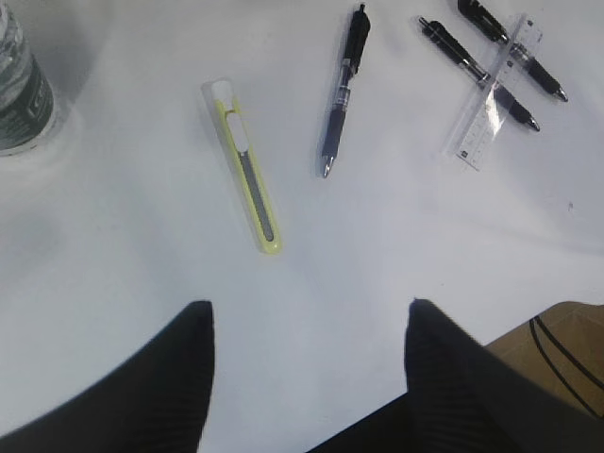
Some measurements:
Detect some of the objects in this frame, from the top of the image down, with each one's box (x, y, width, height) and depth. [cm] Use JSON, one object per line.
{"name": "black pen", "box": [458, 0, 110, 102], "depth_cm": 42.8}
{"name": "clear plastic bottle", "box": [0, 2, 55, 154], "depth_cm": 23.5}
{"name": "black pen", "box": [322, 4, 48, 173], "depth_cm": 37.2}
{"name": "clear plastic ruler", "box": [453, 14, 90, 157], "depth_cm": 40.5}
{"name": "black pen", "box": [419, 17, 121, 114], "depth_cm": 39.7}
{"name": "yellow utility knife", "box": [211, 80, 70, 174], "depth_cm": 32.9}

